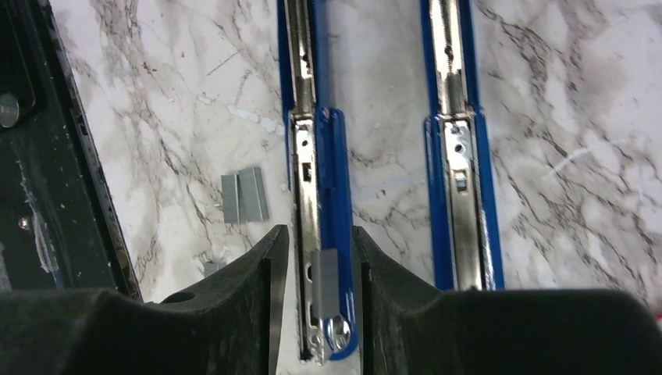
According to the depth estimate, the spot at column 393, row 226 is 7.8 in from the camera.
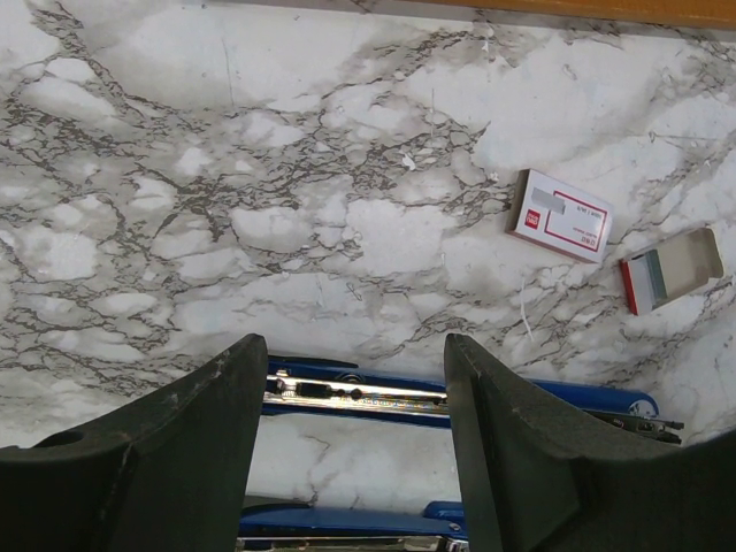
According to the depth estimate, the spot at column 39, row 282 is 8.6 in from the camera.
